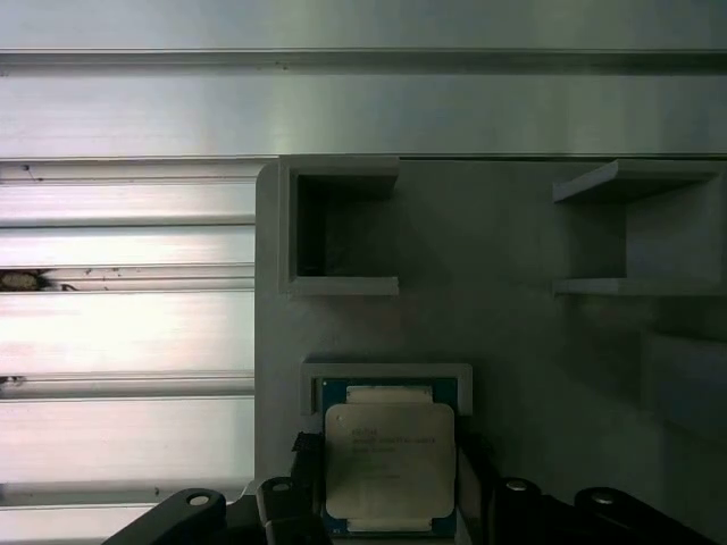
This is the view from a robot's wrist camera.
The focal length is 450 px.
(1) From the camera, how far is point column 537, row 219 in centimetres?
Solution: The depth of point column 537, row 219 is 16.2 centimetres.
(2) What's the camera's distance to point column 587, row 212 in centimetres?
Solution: From the viewpoint of this photo, point column 587, row 212 is 16.2 centimetres away.
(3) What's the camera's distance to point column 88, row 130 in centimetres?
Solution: Point column 88, row 130 is at a depth of 16.4 centimetres.
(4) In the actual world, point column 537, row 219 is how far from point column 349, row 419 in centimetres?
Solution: distance from point column 537, row 219 to point column 349, row 419 is roughly 9.7 centimetres
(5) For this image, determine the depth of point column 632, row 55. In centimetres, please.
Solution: Point column 632, row 55 appears at a camera distance of 16.9 centimetres.
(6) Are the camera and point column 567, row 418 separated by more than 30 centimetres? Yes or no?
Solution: No.
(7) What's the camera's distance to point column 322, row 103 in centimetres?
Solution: Along the camera's viewing axis, point column 322, row 103 is 16.6 centimetres out.
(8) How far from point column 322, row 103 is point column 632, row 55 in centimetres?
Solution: The vector from point column 632, row 55 to point column 322, row 103 has a length of 12.0 centimetres.
